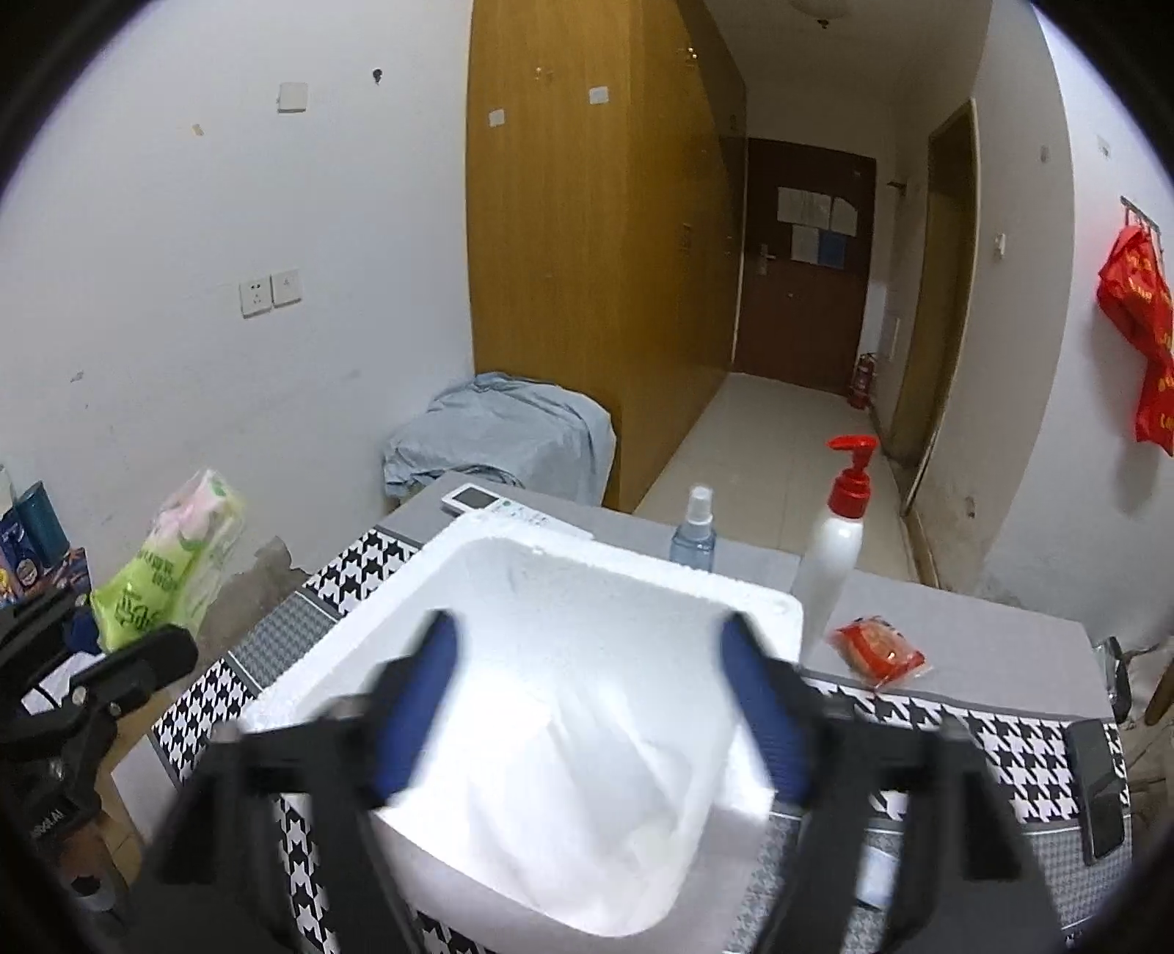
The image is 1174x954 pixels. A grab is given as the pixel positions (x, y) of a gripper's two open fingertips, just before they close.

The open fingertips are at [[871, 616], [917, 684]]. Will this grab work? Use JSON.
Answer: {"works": true}

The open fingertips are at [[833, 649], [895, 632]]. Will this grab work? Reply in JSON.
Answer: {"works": true}

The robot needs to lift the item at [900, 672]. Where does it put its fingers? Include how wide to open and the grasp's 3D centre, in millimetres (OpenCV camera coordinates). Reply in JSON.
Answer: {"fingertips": [[867, 613], [914, 681]], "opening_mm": 90, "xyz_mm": [276, 133, 327]}

